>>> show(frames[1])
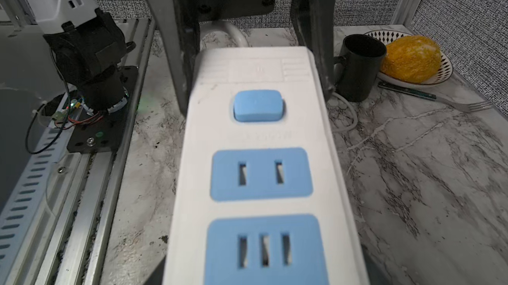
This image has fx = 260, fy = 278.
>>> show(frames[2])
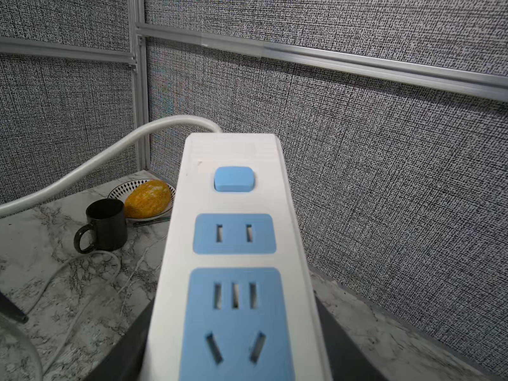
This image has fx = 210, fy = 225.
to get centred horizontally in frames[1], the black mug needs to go left.
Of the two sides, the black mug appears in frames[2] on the left.
